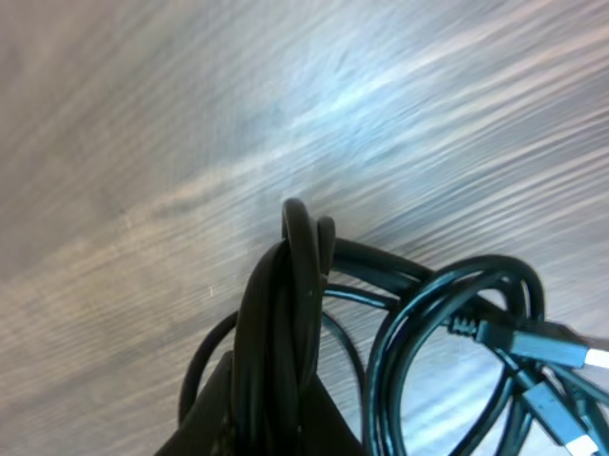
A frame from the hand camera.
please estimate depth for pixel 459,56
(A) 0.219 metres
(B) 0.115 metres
(A) 0.219 metres
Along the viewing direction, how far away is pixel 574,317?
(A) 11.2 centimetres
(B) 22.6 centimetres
(B) 22.6 centimetres
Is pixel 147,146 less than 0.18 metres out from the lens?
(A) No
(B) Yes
(A) No
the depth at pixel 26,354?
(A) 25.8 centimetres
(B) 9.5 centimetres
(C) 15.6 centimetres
(A) 25.8 centimetres
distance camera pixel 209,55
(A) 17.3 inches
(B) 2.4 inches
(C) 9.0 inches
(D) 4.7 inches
(C) 9.0 inches
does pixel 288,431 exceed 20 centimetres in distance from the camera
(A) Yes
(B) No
(B) No
